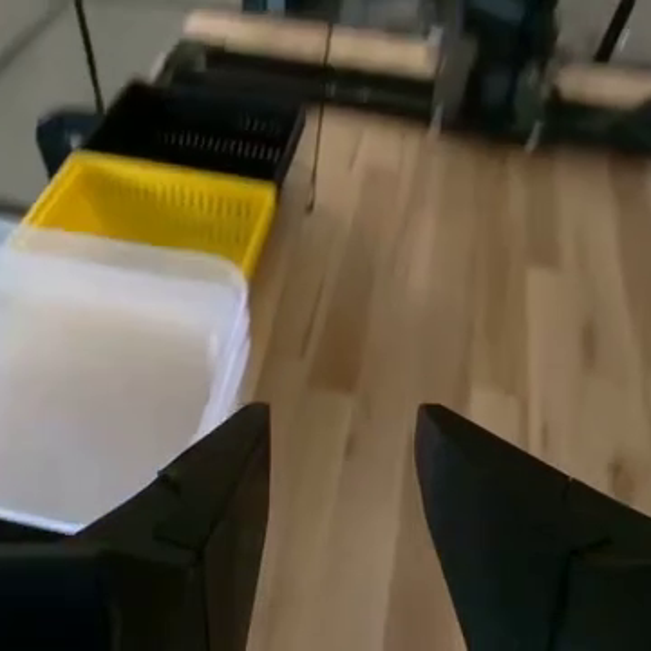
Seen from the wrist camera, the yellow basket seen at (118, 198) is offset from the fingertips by 15 cm left.
